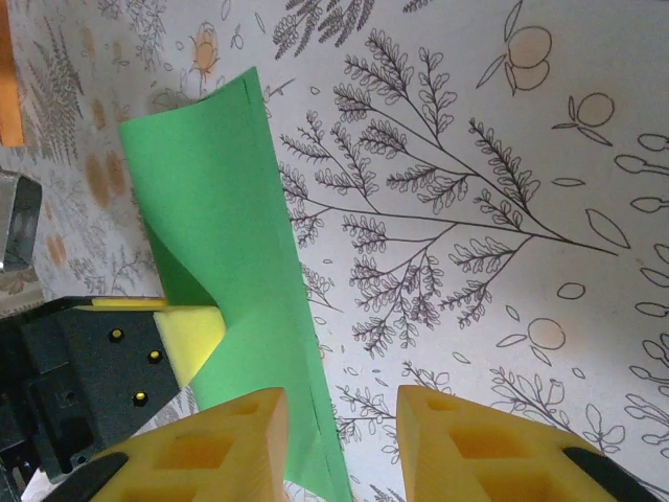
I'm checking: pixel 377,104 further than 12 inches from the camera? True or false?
False
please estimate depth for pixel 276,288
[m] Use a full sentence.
The distance from the camera to pixel 276,288 is 0.177 metres.
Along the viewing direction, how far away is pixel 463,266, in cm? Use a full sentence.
The distance between the lens and pixel 463,266 is 11.6 centimetres.
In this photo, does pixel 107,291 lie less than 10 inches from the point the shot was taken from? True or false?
False
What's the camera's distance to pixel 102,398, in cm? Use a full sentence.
Relative to the camera, pixel 102,398 sits at a depth of 16.0 centimetres.
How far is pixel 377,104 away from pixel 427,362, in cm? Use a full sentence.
A straight line from pixel 377,104 to pixel 427,362 would be 8.3 centimetres long.
